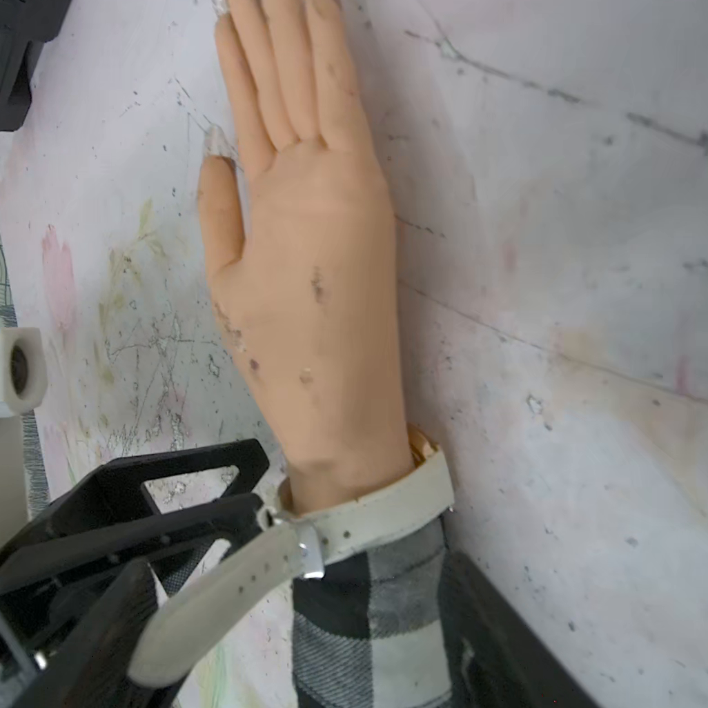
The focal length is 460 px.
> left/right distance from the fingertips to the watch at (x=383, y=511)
right 1.0 inches
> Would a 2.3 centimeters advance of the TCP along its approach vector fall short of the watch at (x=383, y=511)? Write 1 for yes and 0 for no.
1
